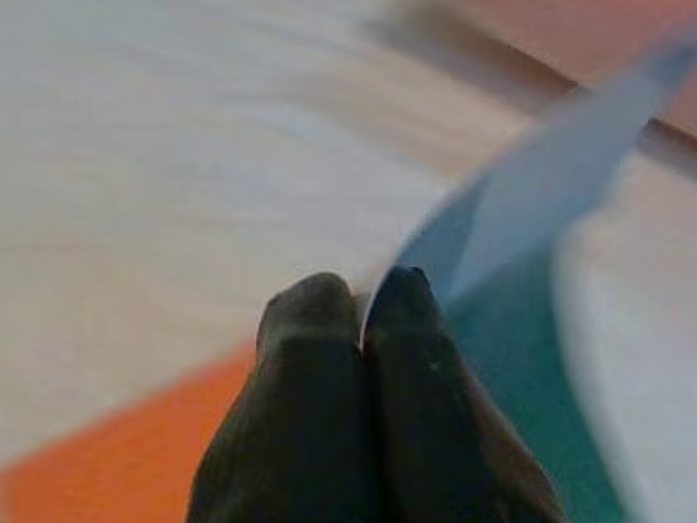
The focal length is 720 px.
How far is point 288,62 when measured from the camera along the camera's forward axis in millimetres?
482

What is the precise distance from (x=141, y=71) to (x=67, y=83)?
0.050 metres

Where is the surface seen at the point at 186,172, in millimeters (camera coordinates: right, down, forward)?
(-95, -52, 413)

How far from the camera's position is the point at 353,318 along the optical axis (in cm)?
8.6

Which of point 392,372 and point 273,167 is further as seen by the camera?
point 273,167

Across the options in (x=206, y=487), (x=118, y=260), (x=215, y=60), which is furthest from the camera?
(x=215, y=60)

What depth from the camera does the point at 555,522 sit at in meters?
0.066

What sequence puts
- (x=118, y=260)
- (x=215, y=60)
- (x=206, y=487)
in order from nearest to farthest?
(x=206, y=487)
(x=118, y=260)
(x=215, y=60)

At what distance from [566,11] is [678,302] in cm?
15.7

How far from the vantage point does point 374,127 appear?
436 millimetres

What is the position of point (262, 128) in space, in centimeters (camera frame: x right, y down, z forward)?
(-5.3, -8.1, 43.7)

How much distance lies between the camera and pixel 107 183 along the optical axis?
0.408 meters

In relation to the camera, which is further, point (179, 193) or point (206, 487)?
point (179, 193)

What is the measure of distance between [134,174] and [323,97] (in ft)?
0.428

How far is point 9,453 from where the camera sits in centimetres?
30.1

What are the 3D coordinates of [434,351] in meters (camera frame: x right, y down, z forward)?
(0.009, 0.009, 0.075)

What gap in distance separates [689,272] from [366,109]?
0.665ft

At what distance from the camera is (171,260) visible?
1.215ft

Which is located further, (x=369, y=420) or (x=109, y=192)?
(x=109, y=192)

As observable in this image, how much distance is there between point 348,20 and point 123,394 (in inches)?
12.64

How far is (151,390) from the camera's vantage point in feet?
1.050

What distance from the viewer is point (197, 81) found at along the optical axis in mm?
470
